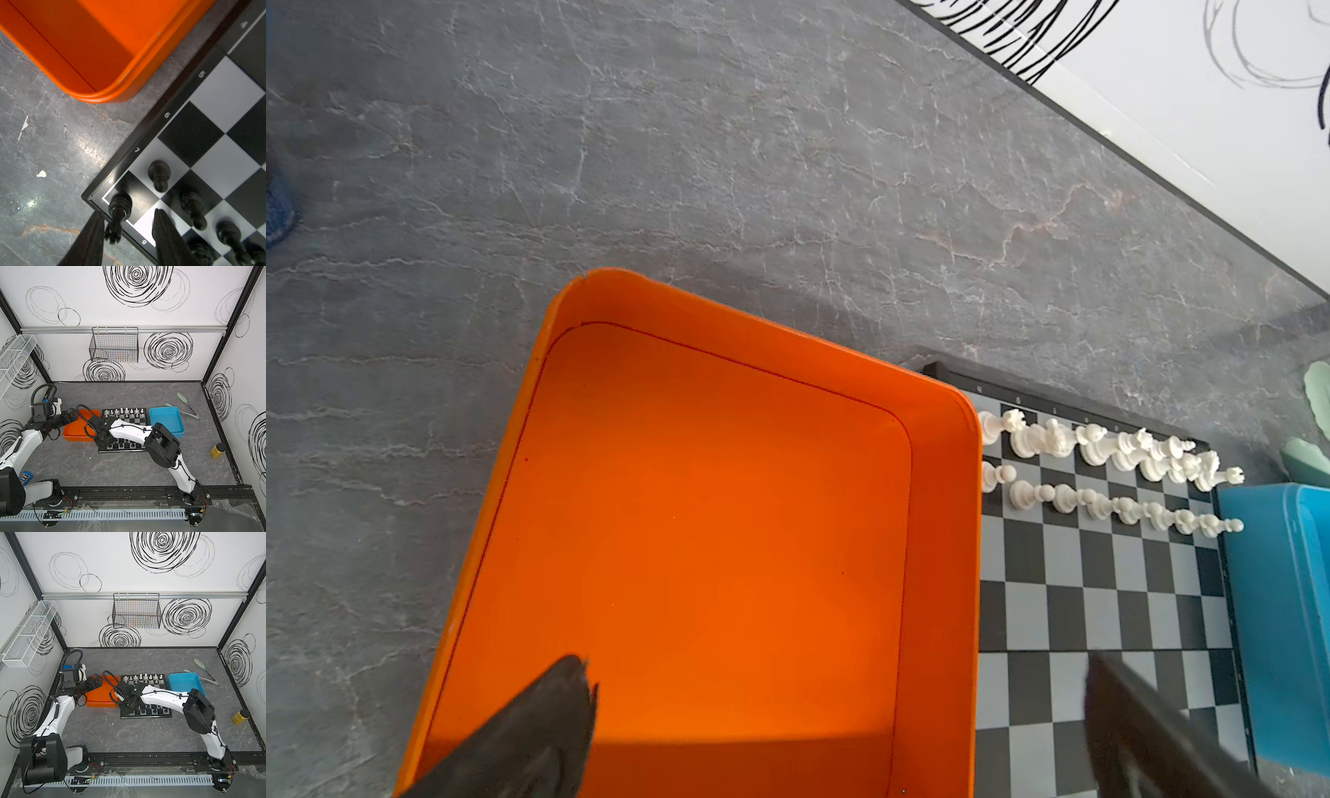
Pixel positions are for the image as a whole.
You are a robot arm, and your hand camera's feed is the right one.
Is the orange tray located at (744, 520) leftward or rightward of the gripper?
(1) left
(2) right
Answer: (1) left
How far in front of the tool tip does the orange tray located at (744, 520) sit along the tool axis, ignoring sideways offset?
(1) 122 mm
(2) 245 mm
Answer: (1) 122 mm
